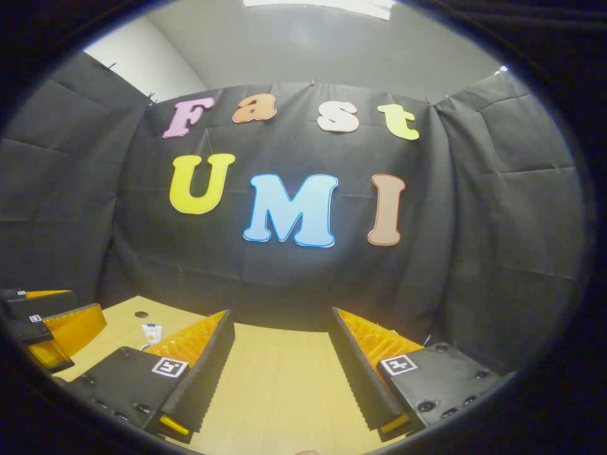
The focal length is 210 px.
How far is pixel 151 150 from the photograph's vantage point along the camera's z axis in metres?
0.830

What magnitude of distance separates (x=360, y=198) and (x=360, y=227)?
12.8 cm

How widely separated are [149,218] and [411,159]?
1.286 m

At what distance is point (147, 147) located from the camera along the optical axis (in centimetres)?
81.4

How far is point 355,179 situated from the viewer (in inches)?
30.47

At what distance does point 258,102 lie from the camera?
2.870ft

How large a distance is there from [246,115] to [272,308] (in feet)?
3.394

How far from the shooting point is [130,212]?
0.776 meters

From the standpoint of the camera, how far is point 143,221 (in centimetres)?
77.5

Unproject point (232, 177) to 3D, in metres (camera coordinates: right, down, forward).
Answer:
(-0.296, -0.243, 0.803)

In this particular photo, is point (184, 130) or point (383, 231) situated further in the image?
point (184, 130)

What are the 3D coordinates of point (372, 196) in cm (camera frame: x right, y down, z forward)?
(27.1, -13.9, 75.6)

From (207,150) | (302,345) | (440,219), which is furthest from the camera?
(207,150)

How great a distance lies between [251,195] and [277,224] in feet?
0.570

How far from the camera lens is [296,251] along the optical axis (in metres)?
0.745

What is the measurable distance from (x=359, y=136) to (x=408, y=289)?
77.0 centimetres

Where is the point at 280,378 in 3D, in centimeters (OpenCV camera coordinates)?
(-4.5, 42.6, 36.6)

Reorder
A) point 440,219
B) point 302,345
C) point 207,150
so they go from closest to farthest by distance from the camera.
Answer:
point 302,345 < point 440,219 < point 207,150

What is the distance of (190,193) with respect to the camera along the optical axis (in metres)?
0.794

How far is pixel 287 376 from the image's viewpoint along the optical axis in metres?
0.378

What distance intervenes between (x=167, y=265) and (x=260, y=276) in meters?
0.450

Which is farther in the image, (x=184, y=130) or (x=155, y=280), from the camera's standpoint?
(x=184, y=130)

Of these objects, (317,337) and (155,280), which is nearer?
(317,337)
